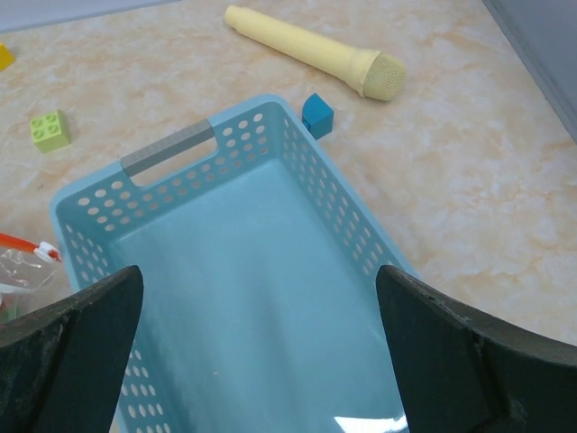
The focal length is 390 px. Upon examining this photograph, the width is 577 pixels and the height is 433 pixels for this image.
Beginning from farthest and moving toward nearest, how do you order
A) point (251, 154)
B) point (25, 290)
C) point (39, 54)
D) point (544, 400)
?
point (39, 54), point (251, 154), point (25, 290), point (544, 400)

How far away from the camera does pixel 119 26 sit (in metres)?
0.508

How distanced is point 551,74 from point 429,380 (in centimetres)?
48.4

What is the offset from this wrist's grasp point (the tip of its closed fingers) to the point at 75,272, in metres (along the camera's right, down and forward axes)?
(-0.141, 0.019, 0.121)

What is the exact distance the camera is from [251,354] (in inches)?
12.60

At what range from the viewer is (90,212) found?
337 millimetres

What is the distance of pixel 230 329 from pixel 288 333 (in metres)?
0.050

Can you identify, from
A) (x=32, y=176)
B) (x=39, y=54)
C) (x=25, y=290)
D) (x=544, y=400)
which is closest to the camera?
(x=544, y=400)

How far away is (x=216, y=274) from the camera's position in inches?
13.80

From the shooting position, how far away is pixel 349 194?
29.0cm

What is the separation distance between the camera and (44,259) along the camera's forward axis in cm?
27.1

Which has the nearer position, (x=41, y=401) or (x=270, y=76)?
(x=41, y=401)

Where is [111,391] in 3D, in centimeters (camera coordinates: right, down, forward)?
(-5.3, 5.3, 11.4)

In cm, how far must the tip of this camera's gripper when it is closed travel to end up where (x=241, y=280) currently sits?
20.5

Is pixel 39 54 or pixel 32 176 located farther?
pixel 39 54

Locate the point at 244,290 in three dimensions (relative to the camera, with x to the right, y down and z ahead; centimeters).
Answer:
(-3.9, 6.6, 34.4)

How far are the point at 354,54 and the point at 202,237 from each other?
0.248 m

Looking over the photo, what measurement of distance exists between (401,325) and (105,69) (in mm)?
489

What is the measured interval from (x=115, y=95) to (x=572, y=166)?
1.640 ft

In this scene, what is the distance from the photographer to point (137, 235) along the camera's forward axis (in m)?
0.370

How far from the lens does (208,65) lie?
47.1 centimetres

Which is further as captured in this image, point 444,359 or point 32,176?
point 32,176

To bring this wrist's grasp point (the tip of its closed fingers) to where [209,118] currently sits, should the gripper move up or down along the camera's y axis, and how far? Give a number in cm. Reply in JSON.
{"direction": "up", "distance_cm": 10.3}

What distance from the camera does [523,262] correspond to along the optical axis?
353mm

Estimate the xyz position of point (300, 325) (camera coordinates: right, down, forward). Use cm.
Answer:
(1.0, 9.2, 33.0)

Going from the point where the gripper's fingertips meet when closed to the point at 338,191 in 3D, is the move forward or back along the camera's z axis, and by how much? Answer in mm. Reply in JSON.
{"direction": "forward", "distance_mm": 157}

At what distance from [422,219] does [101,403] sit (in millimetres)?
325
